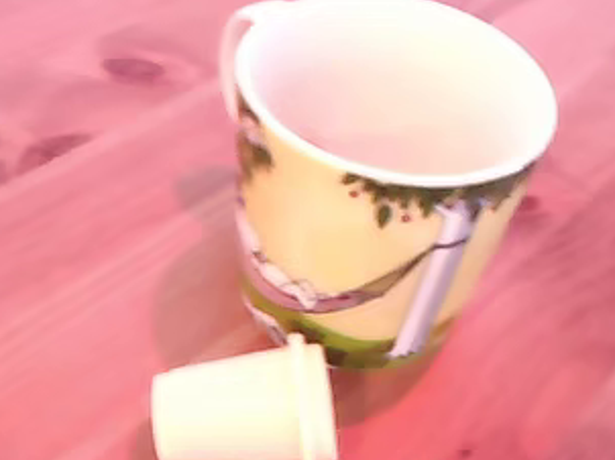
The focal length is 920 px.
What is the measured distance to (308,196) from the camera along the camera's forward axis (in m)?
0.22

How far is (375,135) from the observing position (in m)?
0.29

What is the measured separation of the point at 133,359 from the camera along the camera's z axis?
0.26 m

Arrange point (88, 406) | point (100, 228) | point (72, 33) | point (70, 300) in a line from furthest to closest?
point (72, 33) → point (100, 228) → point (70, 300) → point (88, 406)

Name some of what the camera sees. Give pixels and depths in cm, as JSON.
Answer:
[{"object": "cream-white coffee capsule", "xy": [247, 410], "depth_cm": 22.4}, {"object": "yellow-green cartoon coffee cup", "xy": [383, 188], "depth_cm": 21.2}]

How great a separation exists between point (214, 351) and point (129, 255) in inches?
1.80

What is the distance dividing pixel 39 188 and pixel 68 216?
1.6cm

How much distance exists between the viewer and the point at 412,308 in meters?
0.24

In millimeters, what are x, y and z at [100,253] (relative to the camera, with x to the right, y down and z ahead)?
(-64, 7, 289)

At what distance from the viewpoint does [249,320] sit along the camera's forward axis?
0.28 metres

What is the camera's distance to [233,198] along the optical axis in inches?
12.40

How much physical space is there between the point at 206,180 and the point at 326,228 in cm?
10.4

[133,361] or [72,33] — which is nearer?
[133,361]

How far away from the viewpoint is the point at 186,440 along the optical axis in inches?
8.90

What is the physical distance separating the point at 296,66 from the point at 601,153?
0.506 feet

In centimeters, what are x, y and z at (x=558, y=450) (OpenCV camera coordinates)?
(7.2, 6.3, 25.7)

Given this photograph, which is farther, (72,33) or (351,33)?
(72,33)

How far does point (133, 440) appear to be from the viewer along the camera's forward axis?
0.797ft
